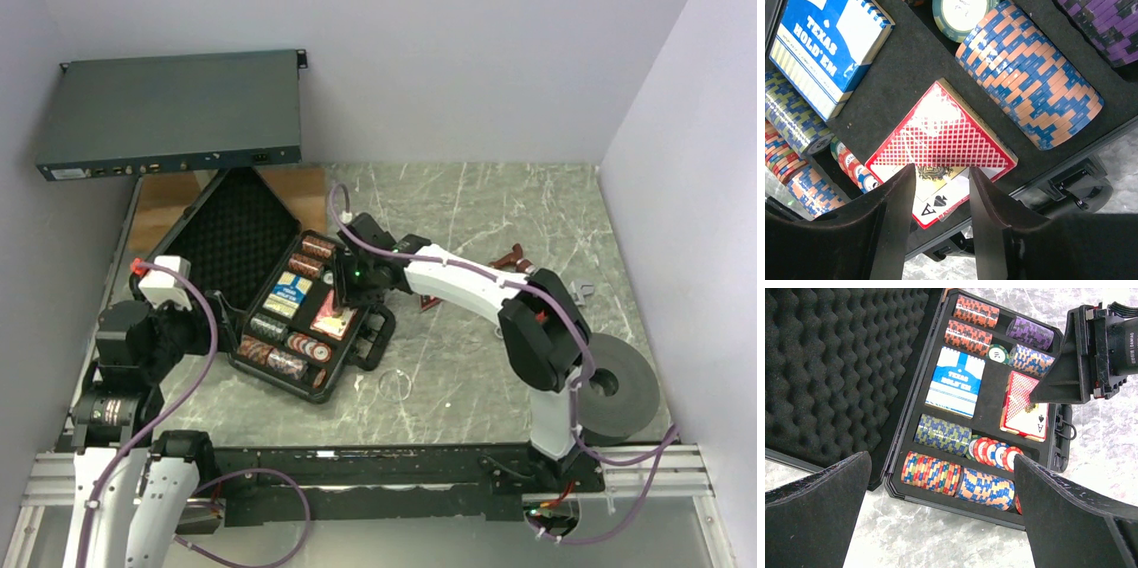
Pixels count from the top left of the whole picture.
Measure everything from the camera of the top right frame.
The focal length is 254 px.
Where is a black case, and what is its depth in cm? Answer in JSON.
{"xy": [915, 64], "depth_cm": 14.9}
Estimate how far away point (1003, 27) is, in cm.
11.1
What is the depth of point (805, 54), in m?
0.170
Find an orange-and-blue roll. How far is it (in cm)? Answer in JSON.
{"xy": [1032, 81], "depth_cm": 11.3}
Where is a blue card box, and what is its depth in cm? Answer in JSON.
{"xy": [830, 46], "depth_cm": 15.9}
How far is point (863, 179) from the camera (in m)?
0.221
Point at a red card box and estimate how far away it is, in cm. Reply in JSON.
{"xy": [944, 137], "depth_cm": 15.0}
